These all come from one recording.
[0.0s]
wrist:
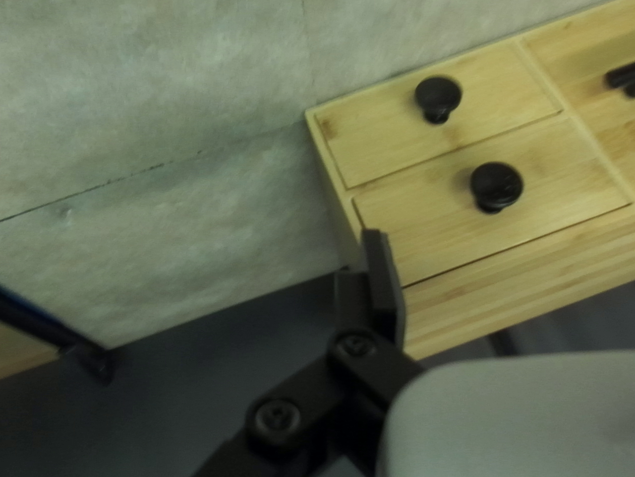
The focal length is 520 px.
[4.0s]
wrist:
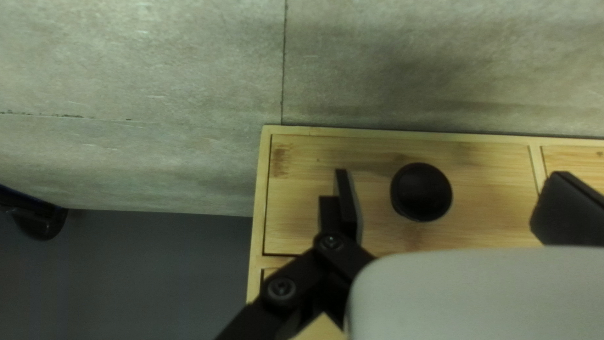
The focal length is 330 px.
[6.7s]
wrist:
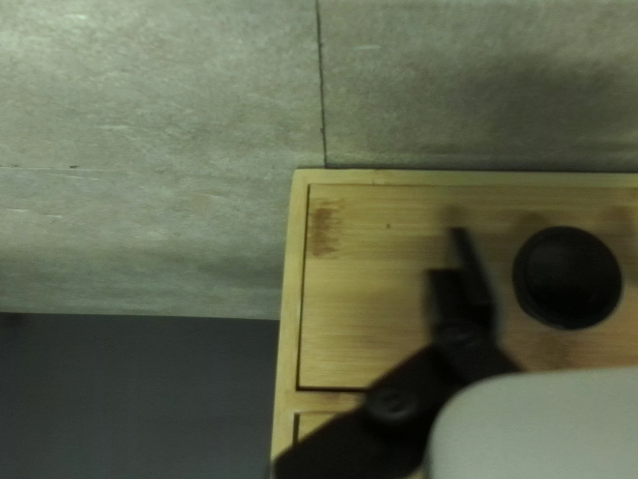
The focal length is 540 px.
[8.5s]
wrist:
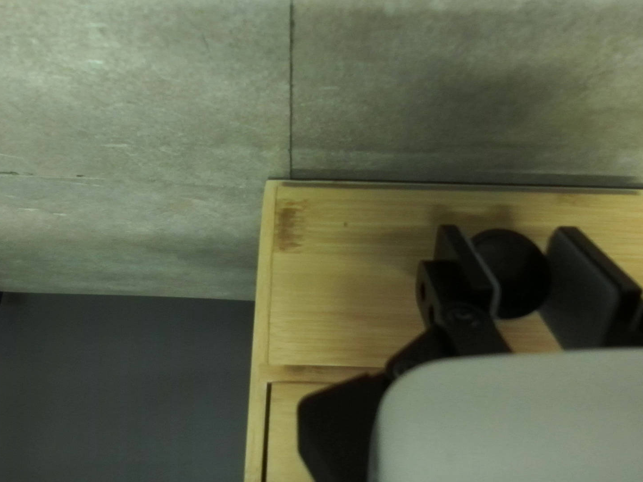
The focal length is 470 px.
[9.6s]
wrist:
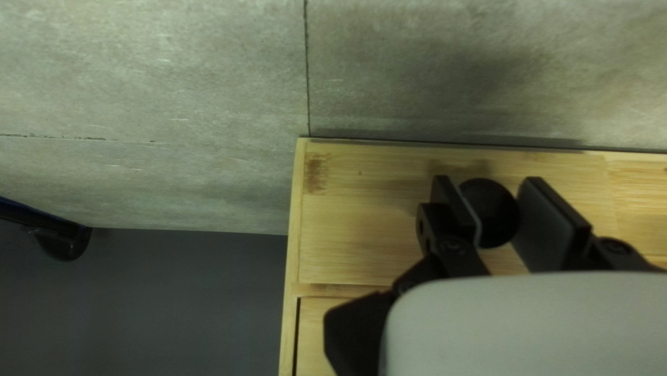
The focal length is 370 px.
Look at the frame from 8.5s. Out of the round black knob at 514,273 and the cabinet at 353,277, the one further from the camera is the cabinet.
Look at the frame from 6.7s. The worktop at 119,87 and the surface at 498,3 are 10.6 cm apart.
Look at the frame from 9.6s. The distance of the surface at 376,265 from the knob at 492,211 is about 5.6 cm.
